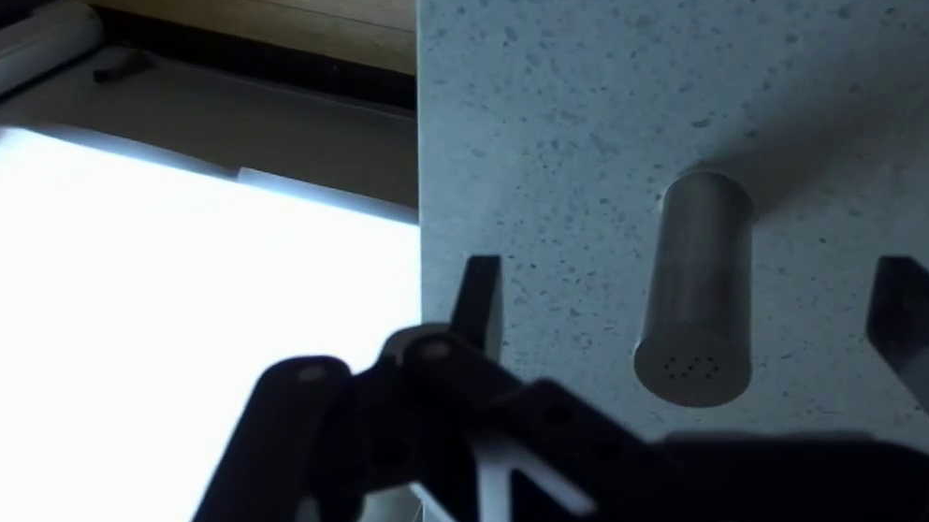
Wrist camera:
Would you mind estimating how wide the silver salt shaker is? 3.0 cm
I'd like the distance from the camera to the silver salt shaker. 20.4 cm
